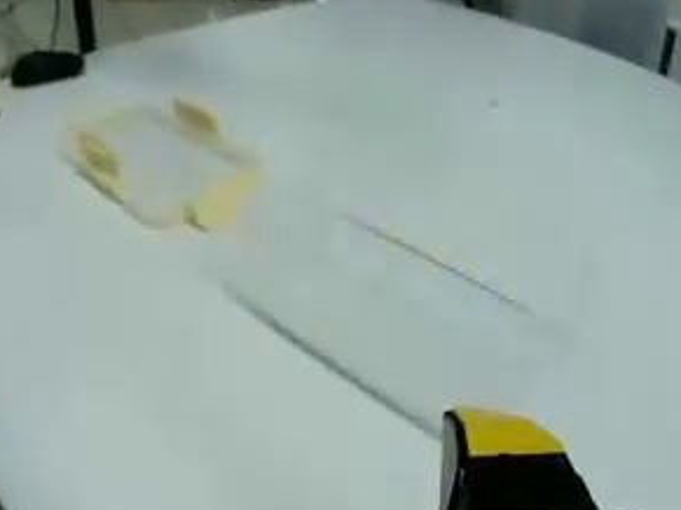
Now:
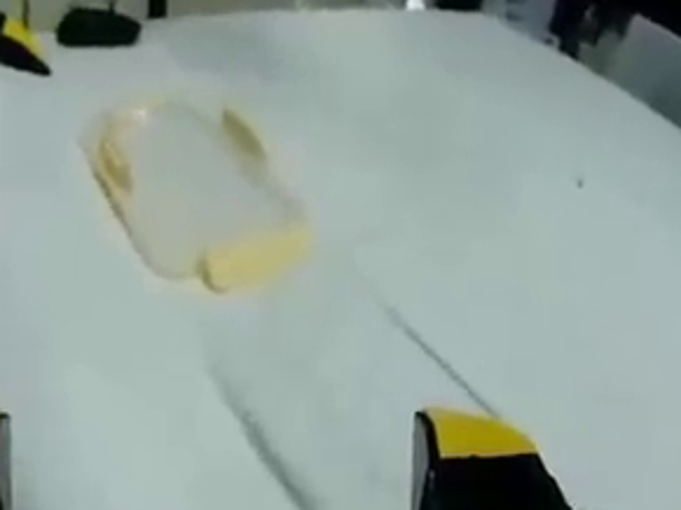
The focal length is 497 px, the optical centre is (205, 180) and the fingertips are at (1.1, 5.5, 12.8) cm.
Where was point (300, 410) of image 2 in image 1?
[298, 296]
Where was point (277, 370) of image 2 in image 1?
[270, 273]
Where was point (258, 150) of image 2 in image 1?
[211, 125]
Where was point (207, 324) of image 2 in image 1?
[201, 253]
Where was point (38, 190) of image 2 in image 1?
[34, 192]
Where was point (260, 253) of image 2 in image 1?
[227, 195]
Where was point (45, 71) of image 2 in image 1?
out of view
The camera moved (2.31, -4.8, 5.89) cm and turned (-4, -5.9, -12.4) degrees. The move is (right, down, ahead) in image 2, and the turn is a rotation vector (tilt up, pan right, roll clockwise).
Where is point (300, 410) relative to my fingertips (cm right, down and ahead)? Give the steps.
Same point in image 1: (298, 296)
Lens distortion: too large to triangulate
Depth ≈ 20.9 cm
Right of the camera ≈ 4.4 cm
Down from the camera ≈ 10.6 cm
From the fingertips = (right, down, depth) - fingertips = (4.4, 10.6, 20.9) - (1.1, 5.5, 12.8) = (3.3, 5.1, 8.1) cm
Would closing now pinch that exact spot? no
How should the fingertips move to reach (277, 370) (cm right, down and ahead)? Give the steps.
Same point in image 1: (270, 273)
Lens distortion: too large to triangulate
Depth ≈ 22.7 cm
Right of the camera ≈ 3.5 cm
Down from the camera ≈ 9.2 cm
From the fingertips = (right, down, depth) - fingertips = (3.5, 9.2, 22.7) - (1.1, 5.5, 12.8) = (2.4, 3.7, 9.9) cm
Would closing now pinch that exact spot? no
